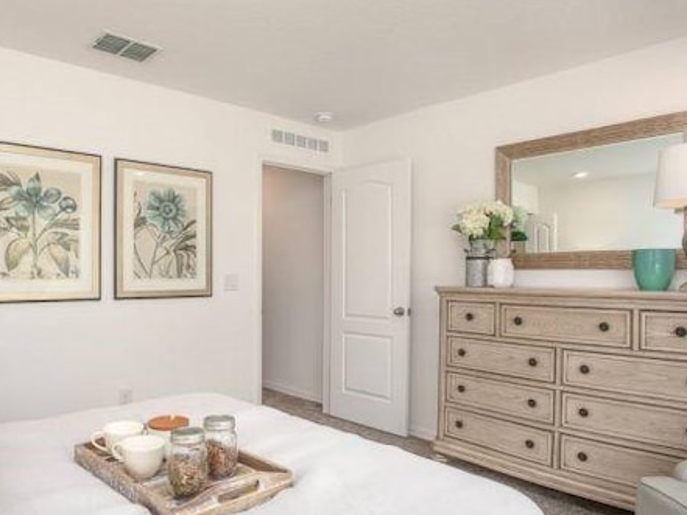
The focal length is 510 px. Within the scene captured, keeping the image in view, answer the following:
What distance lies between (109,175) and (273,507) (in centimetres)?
262

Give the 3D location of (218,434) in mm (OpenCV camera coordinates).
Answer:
(-339, 479, 1367)

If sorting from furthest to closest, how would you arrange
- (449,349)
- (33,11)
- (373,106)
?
(373,106)
(449,349)
(33,11)

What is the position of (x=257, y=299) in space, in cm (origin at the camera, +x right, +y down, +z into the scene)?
(-69, 33, 402)

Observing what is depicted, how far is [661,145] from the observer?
9.98 feet

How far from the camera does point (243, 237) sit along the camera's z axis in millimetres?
3935

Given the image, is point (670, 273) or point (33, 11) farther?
point (670, 273)

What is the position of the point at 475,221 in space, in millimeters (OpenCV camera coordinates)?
(826, -231, 3387)

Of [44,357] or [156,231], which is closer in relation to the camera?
[44,357]

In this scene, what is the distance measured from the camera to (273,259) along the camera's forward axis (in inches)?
215

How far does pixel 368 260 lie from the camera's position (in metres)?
4.24

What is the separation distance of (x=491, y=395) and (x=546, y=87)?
1.97 metres

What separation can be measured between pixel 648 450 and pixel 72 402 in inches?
121

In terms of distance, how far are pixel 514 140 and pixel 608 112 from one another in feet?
1.85

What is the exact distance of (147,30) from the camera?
256 centimetres

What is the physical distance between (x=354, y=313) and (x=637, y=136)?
2303 mm

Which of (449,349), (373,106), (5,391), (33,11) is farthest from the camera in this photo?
(373,106)

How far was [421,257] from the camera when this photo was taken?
4.06 m

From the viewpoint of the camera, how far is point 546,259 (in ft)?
11.2

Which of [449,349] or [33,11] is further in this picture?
[449,349]

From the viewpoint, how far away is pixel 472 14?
2.55m

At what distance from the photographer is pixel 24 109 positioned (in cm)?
279

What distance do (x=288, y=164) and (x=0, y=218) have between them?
2240mm
